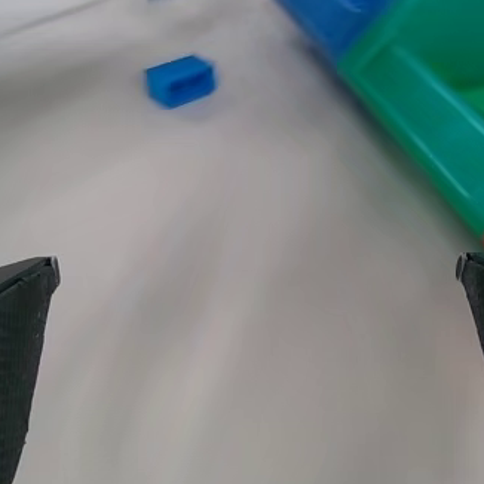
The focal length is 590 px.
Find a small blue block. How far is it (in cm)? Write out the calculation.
Position in the image: (180, 80)
Opposite edges: (149, 91), (213, 71)
Apparent span = √((213 − 149)² + (91 − 71)²) = 67 px
True span ≈ 3.4 cm
Depth = focal length × true span ÷ apparent span = 590 × 3.4 ÷ 67 = 29.9 cm
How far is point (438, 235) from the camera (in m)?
0.23
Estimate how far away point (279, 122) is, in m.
0.29
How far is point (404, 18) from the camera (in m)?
0.26
